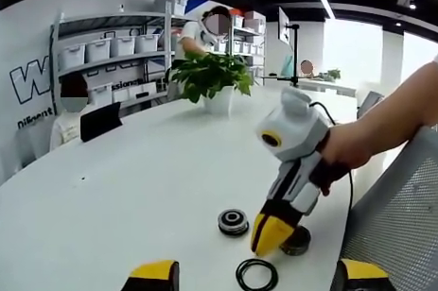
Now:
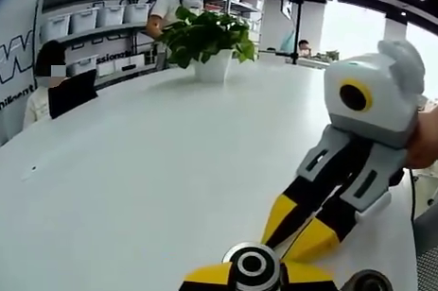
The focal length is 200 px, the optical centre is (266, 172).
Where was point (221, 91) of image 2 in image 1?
[226, 121]
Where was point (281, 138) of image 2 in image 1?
[264, 158]
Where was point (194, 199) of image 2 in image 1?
[206, 194]
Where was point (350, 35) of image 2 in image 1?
[350, 51]
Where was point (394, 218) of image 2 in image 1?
[334, 205]
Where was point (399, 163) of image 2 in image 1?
[314, 164]
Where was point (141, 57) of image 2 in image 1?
[153, 84]
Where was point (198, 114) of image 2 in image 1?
[208, 143]
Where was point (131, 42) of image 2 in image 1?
[143, 71]
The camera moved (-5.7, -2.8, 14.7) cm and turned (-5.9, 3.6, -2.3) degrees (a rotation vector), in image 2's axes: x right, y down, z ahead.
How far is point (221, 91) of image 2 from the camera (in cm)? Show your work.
In image 1: (226, 121)
Lens distortion: too large to triangulate
Depth ≈ 56.6 cm
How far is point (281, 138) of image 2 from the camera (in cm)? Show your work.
In image 1: (264, 158)
Lens distortion: small
Corrected for the turn = (264, 158) rotated by (5.9, -3.6, 2.3) degrees = (252, 137)
Shift in x = 252 - 281 = -29 px
Pixels from centre = 252 - 266 = -14 px
Depth = (focal length × move right - pixels from centre × move ahead) / shift = (200 × (-5.7) - (-14) × 14.7) / (-29) = (-1140 - (-205.8)) / (-29) = -934.2 / (-29) = 32.2 cm
